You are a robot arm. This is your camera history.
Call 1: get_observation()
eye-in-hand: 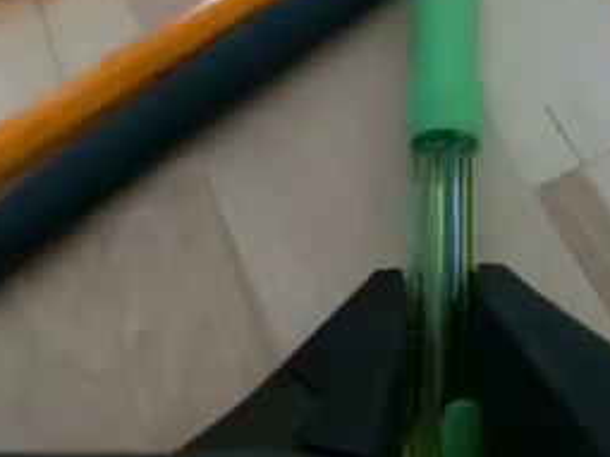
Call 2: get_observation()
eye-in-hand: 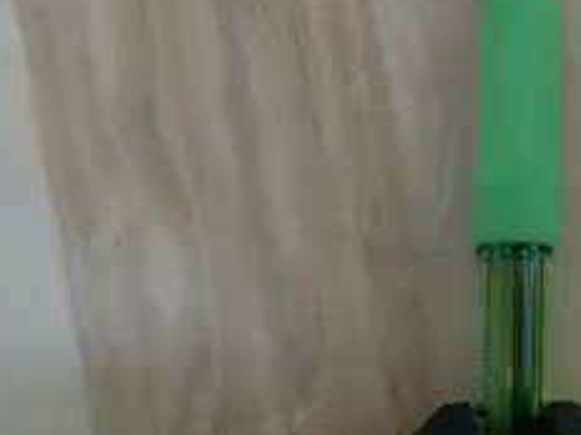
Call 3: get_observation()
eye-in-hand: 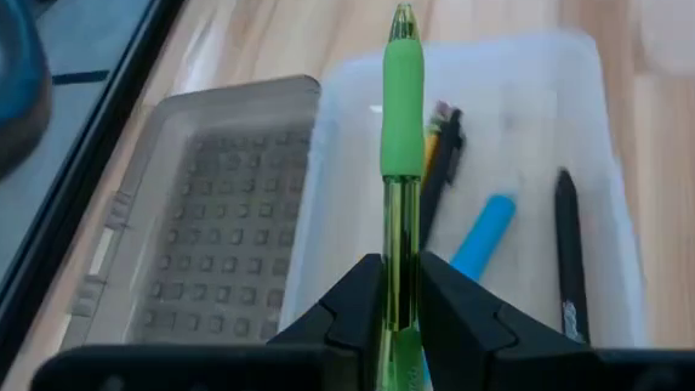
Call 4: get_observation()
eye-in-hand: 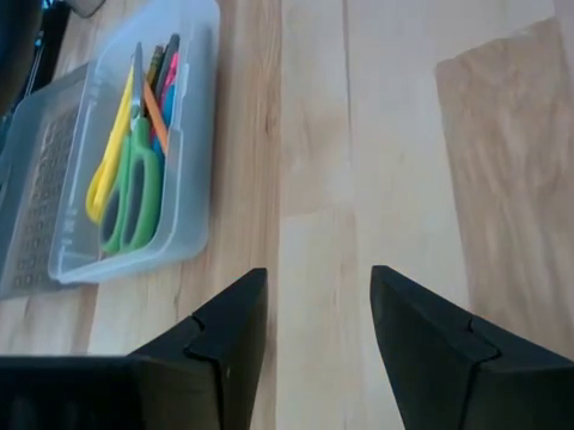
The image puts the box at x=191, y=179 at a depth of 22.9cm.
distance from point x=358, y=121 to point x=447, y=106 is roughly 4.3cm
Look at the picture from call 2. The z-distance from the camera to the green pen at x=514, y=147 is 8.6cm.
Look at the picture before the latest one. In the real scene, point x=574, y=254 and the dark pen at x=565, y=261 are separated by 0.5cm, point to point.
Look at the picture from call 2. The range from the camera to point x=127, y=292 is 9.7cm.
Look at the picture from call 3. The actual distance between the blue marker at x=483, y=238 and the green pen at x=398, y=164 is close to 9.4cm.
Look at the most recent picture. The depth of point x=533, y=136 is 14.1cm.
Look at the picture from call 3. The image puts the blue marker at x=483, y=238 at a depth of 17.1cm.
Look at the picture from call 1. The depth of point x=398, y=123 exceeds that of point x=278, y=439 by 3.0cm.
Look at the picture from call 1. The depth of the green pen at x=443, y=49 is 8.9cm.
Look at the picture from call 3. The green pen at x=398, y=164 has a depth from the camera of 9.4cm.
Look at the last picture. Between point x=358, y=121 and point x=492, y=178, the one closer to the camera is point x=492, y=178.
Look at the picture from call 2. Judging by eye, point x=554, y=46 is 8.8cm from the camera.
